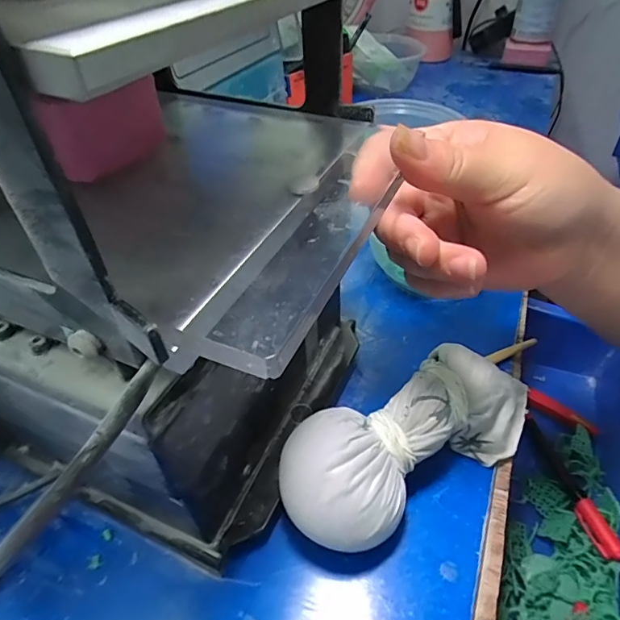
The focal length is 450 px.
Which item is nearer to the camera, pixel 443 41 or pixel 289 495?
pixel 289 495

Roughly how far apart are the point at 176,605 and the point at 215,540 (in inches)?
1.16

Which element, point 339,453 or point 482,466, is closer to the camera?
point 339,453

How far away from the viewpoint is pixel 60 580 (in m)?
0.224

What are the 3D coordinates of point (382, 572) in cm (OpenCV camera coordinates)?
(3.4, 11.8, 21.4)

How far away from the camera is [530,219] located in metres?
0.170

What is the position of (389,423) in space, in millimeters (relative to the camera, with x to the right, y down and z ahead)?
(39, 54, 222)

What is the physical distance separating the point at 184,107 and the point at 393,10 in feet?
2.202

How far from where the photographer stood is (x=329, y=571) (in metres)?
0.217

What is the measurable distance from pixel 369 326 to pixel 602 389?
262 mm

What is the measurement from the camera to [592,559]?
12.94 inches

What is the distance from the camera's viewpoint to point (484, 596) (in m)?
0.208

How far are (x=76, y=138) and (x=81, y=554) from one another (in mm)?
188

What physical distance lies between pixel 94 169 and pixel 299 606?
0.650ft

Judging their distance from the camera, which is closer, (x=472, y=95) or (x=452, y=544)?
(x=452, y=544)

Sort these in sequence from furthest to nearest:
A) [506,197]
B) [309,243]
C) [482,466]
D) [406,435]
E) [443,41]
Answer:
[443,41], [482,466], [406,435], [506,197], [309,243]

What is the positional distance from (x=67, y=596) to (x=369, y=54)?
0.629m

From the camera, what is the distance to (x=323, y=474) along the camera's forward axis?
0.197 meters

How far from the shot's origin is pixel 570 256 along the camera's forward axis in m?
0.185

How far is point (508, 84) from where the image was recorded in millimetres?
625

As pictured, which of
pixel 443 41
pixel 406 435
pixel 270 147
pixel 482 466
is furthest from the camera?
pixel 443 41

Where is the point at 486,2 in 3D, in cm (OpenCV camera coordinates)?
(32.7, -57.1, 77.0)

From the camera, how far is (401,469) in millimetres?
214
